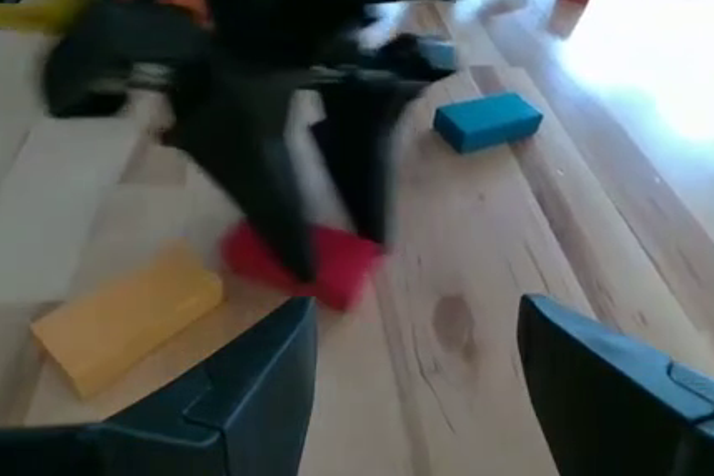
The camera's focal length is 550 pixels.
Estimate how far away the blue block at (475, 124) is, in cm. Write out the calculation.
Actual span ≈ 6.3 cm
Opposite edges: (437, 133), (538, 111)
Span in pixels = √((538 - 437)² + (133 - 111)²) = 103 px
Depth = focal length × actual span / span in pixels = 550 × 6.3 / 103 = 33.6 cm
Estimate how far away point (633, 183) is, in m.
0.31
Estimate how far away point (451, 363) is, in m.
0.21
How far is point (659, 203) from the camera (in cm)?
30.0
